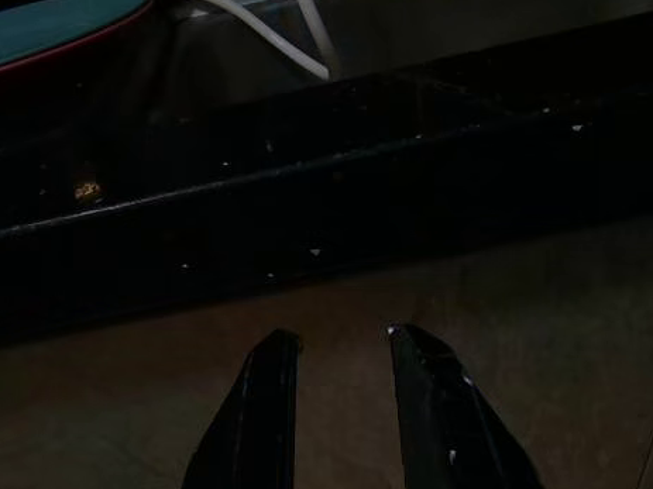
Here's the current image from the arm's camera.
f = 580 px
**Find the distance between pixel (20,451) and the camera. Reply in plain English.**
From where the picture was taken, pixel (20,451) is about 11.2 inches away.

**Find the distance between pixel (98,103) and the camera. Reply in plain English.**
From where the picture was taken, pixel (98,103) is about 13.0 inches away.

**Find the distance between pixel (571,278) and the camera. Reply in plain English.**
From where the picture was taken, pixel (571,278) is about 10.3 inches away.

**Find the distance between pixel (59,345) and the camera. Reply in plain English.**
From where the picture was taken, pixel (59,345) is about 9.7 inches away.

**Find the distance between pixel (198,360) and the camera. Reply in plain English.**
From where the picture was taken, pixel (198,360) is about 10.2 inches away.

**Find the distance between pixel (113,471) and the camera. Reply in plain English.**
From where the picture was taken, pixel (113,471) is about 11.9 inches away.

**How far does pixel (6,433) lie from the point of view of this shot? Reply in plain English.**
Pixel (6,433) sits 10.8 inches from the camera.

